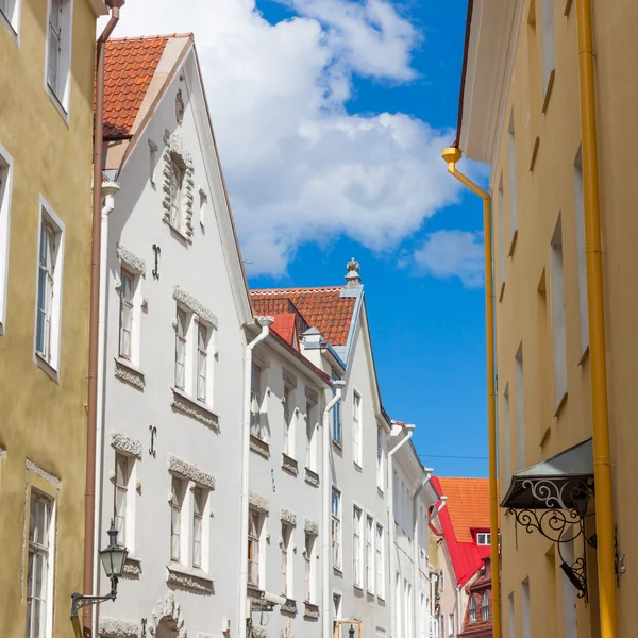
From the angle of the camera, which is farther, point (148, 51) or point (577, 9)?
point (148, 51)

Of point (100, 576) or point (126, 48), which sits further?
point (126, 48)

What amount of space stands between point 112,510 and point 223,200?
822cm

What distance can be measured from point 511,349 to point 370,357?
20.7m

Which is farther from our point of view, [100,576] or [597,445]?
[100,576]

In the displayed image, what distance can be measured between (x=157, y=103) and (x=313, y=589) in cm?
1314

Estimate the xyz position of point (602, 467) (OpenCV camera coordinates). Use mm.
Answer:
(1946, 1018, 8398)

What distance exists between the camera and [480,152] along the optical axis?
19969 millimetres

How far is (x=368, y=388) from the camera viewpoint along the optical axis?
120 feet

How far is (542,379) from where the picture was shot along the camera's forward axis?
42.8 ft

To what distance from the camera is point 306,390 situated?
2909 centimetres

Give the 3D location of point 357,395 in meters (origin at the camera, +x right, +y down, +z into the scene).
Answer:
(1.11, 2.17, 34.97)

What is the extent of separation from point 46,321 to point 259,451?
435 inches

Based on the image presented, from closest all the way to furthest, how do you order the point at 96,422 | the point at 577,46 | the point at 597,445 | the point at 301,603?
the point at 597,445, the point at 577,46, the point at 96,422, the point at 301,603

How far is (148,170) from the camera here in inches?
796

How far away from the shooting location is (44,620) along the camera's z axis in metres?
13.8

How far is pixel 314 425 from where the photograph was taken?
2964cm

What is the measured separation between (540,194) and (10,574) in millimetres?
6831

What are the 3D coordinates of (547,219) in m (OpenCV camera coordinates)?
(2.33, -1.02, 12.50)

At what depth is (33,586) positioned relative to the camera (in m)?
13.6

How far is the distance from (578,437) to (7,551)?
596 cm

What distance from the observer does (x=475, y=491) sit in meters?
73.8

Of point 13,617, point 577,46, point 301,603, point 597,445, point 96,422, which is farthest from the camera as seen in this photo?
point 301,603
